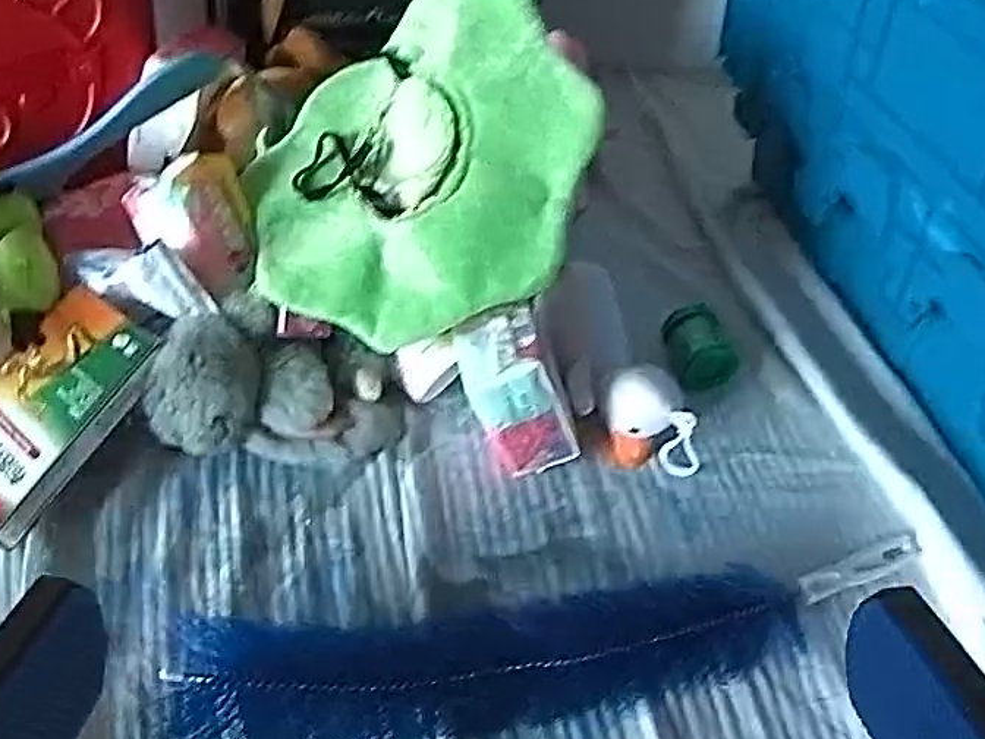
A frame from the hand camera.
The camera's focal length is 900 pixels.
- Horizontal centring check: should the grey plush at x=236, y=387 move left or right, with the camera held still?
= right
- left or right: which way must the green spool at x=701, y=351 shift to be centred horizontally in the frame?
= left
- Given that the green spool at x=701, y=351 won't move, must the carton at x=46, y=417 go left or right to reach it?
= right
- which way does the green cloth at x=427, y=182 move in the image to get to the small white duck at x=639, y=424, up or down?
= down
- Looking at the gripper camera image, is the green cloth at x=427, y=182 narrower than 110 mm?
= no
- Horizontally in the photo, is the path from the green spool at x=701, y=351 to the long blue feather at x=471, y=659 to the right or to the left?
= left
